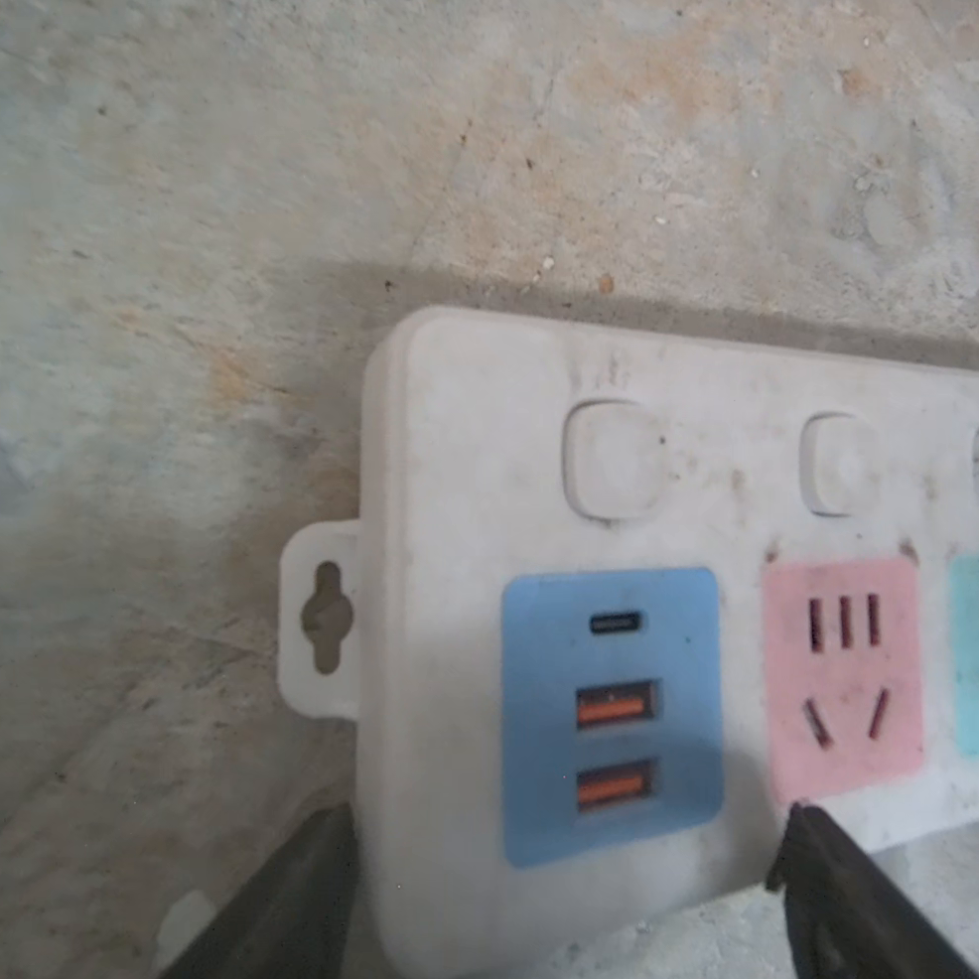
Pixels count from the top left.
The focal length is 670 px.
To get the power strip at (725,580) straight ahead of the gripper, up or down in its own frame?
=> up
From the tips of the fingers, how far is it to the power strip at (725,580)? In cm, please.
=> 4.1
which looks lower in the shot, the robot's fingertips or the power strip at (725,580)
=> the robot's fingertips
